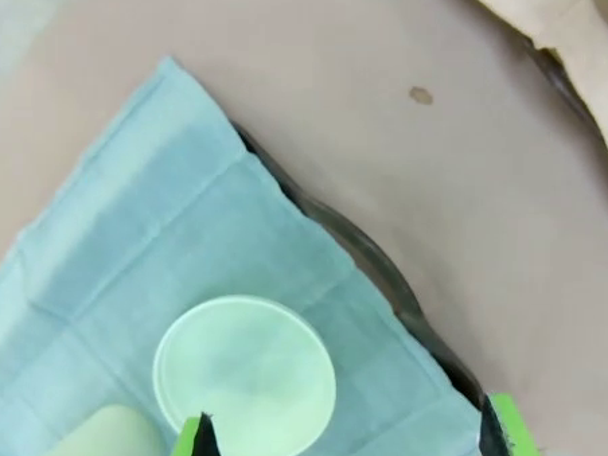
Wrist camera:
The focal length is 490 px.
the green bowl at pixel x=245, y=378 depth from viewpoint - 32.9 centimetres.
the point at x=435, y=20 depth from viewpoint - 30.2 centimetres.
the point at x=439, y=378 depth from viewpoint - 31.4 centimetres.
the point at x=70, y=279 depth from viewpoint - 32.5 centimetres.
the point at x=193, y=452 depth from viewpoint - 11.1 centimetres.
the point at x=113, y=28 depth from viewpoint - 31.8 centimetres.
